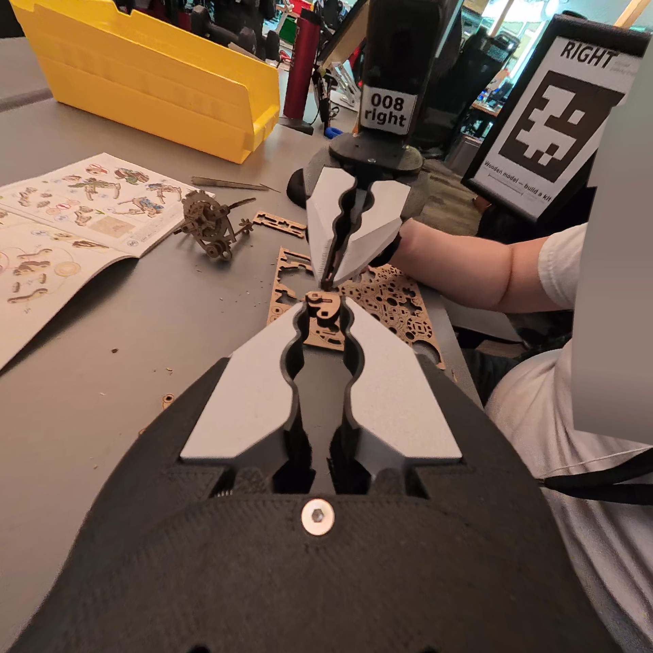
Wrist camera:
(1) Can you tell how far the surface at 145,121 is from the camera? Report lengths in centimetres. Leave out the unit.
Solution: 40.0
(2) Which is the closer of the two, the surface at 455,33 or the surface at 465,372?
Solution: surface at 465,372
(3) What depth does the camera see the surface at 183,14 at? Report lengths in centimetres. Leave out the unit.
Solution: 348.3
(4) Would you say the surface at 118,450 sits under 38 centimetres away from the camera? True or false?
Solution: true
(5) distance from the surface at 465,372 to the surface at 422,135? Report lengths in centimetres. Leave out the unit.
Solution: 217.0
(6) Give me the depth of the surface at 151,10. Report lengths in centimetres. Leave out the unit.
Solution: 320.6
